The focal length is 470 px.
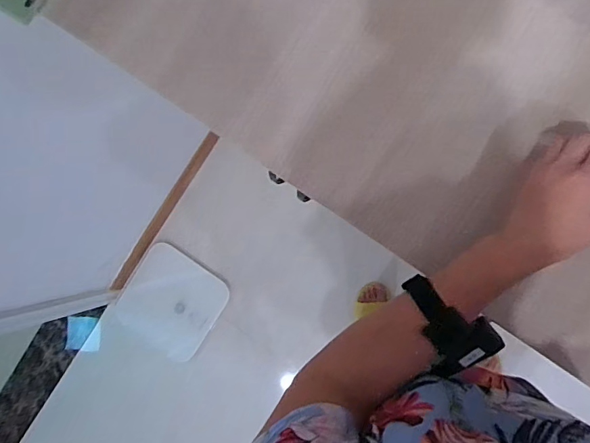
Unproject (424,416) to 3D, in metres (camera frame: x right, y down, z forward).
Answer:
(0.099, 0.148, 0.362)

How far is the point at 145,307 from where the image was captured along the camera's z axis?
1.54m

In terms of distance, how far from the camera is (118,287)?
5.029 ft

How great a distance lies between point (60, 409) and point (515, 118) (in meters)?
1.73

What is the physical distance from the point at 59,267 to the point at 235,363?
2.112 ft

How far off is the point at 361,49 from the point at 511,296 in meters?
0.32

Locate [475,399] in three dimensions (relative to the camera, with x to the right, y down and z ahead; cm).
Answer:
(17.6, 17.4, 46.4)

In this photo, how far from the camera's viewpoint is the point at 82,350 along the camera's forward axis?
1606mm

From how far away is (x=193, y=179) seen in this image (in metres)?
1.51

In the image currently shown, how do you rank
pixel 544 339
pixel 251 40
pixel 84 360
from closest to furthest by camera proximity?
pixel 544 339
pixel 251 40
pixel 84 360

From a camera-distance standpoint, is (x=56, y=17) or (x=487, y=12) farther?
(x=56, y=17)

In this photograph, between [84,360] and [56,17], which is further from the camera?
[84,360]

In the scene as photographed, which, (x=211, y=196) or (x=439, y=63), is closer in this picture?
(x=439, y=63)

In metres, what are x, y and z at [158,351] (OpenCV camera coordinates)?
(-0.459, 0.438, 1.598)

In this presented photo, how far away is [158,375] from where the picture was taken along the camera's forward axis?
162.4 cm

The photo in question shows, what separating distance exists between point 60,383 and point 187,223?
721 mm

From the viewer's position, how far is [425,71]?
535 millimetres

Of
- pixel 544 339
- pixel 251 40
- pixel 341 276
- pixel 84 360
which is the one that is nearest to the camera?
pixel 544 339

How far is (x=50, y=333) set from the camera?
159.9cm

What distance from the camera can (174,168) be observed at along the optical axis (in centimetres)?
144.7

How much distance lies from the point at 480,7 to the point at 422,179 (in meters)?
0.20

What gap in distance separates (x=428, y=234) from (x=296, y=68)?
24.6 centimetres

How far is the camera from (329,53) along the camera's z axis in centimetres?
55.4
